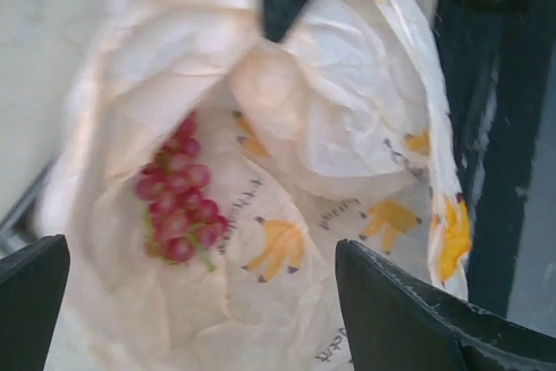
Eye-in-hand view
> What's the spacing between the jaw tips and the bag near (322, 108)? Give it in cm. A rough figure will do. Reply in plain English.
The bag sits 18 centimetres from the gripper's fingertips.
